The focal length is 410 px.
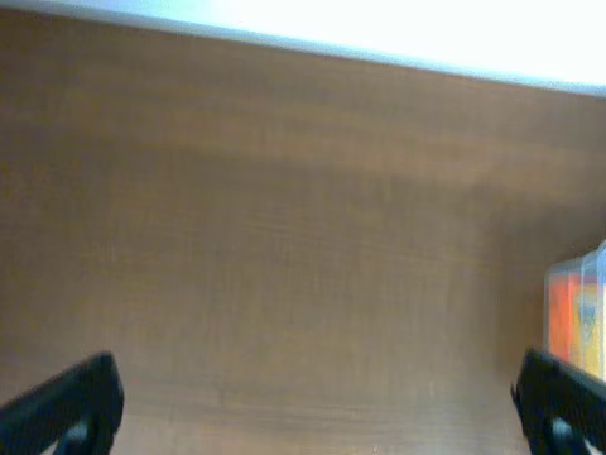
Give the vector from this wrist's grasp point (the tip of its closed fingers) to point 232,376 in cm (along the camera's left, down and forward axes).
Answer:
(7.2, 11.1, 30.9)

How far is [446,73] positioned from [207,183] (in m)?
0.307

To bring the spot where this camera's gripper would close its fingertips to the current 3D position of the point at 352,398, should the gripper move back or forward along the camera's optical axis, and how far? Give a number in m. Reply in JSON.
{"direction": "forward", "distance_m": 0.303}

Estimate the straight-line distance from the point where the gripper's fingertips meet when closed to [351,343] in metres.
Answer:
0.329

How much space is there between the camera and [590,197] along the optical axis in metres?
0.445

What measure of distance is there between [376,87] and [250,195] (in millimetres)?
194

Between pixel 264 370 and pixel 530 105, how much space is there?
425 millimetres

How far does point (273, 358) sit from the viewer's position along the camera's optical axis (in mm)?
407

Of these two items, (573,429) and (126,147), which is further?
(126,147)

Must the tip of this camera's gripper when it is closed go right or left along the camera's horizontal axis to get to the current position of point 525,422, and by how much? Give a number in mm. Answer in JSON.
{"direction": "right", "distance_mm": 46}

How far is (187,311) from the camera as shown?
418 millimetres

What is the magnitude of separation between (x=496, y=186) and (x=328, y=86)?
0.729ft

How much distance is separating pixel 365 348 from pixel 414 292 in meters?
0.077

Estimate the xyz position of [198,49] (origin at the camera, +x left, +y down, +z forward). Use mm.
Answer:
(121, -207, 485)

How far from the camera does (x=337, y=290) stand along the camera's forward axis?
42.3cm

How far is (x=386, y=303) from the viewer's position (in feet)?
1.376

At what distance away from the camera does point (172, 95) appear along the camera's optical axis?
0.471m

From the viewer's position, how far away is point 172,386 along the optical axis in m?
0.401

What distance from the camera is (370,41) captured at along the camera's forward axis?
471 millimetres

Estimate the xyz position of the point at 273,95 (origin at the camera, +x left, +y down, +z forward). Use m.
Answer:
(0.034, -0.151, 0.472)

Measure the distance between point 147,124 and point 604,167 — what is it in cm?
52.3

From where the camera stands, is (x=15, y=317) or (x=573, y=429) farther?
(x=15, y=317)

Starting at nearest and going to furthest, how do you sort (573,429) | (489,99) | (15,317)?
(573,429)
(15,317)
(489,99)

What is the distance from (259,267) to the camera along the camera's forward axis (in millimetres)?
428

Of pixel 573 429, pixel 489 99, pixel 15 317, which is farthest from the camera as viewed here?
pixel 489 99

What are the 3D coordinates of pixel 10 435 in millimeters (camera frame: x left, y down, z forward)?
(45, 32, 65)

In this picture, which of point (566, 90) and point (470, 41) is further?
point (566, 90)
